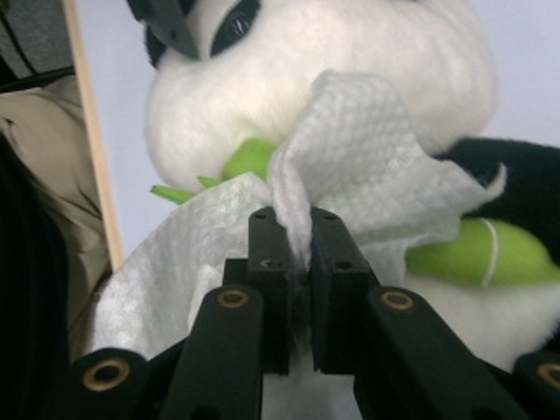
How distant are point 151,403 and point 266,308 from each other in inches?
1.11

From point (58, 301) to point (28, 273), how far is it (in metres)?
0.03

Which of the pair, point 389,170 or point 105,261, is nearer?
point 389,170

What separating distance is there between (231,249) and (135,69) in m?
0.17

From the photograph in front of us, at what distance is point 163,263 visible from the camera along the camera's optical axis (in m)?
0.10

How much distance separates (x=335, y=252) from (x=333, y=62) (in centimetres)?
8.6

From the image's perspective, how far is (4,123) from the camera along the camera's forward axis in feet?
1.02

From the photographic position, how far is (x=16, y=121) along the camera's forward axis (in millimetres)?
308

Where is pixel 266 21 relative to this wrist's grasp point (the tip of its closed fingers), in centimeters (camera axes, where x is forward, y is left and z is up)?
(2.7, 0.6, 7.8)

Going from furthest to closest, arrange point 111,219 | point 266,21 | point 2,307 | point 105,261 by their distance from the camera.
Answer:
point 105,261 > point 2,307 > point 111,219 > point 266,21

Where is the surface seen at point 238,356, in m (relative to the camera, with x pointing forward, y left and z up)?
(0.056, 0.006, -0.022)

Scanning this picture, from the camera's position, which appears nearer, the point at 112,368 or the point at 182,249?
the point at 112,368

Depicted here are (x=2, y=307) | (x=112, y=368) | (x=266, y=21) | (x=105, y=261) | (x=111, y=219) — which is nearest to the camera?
(x=112, y=368)

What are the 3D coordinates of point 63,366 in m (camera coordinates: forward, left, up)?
(0.295, 0.176, -0.128)

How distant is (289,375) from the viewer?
8.6cm

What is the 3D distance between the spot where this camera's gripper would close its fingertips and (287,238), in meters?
0.02

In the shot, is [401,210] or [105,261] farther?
[105,261]

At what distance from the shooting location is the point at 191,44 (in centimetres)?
14.2

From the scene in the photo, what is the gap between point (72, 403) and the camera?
49 mm

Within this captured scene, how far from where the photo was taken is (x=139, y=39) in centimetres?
23.3

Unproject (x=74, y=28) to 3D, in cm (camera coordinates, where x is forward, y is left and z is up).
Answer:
(23.9, 13.5, 11.9)

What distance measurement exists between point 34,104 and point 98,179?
0.503 feet

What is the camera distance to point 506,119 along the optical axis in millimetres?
226

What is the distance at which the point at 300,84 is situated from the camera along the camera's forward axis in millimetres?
136

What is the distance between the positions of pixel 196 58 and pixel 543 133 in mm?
197

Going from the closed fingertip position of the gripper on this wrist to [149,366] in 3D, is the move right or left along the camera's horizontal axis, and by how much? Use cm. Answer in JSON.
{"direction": "left", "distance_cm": 2.1}

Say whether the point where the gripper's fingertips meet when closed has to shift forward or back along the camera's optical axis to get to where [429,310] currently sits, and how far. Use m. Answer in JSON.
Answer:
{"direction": "back", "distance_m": 0.044}
